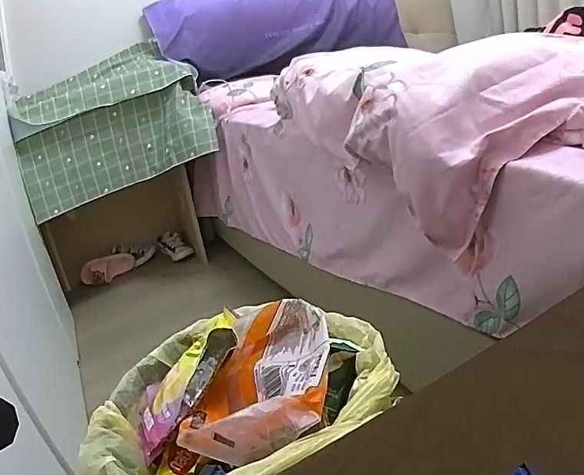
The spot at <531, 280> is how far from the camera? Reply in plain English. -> The depth of the spot at <531, 280> is 0.54 meters.
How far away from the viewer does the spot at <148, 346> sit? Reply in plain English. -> The distance between the lens and the spot at <148, 346> is 1.38 meters.
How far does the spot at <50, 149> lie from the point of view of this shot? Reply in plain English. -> The distance between the lens and the spot at <50, 149> is 1.43 meters.
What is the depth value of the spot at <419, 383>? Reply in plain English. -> The spot at <419, 383> has a depth from the camera of 0.86 meters.
